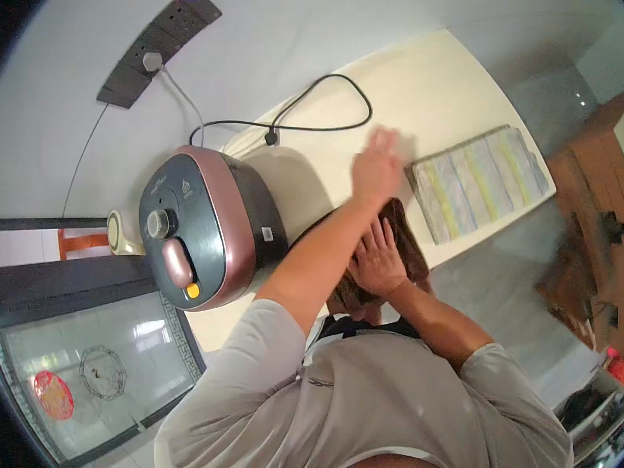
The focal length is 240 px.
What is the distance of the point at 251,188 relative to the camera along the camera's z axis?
0.540 m

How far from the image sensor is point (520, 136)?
368 millimetres

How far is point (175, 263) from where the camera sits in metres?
0.382

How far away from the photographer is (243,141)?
0.637m

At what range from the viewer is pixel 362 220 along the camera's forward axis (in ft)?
1.382

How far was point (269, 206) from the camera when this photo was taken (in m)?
0.546

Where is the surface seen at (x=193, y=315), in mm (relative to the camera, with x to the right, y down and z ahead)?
(-874, 593, 1528)

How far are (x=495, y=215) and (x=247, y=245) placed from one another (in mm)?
511

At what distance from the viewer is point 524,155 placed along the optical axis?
371 millimetres

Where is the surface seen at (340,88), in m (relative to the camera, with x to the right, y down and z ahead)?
(0.065, -0.362, 0.518)

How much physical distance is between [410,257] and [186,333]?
6.803 ft

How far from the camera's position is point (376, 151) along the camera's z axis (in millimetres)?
427

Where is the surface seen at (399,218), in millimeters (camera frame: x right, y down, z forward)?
(184, -32, 487)

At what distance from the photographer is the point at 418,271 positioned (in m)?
0.485
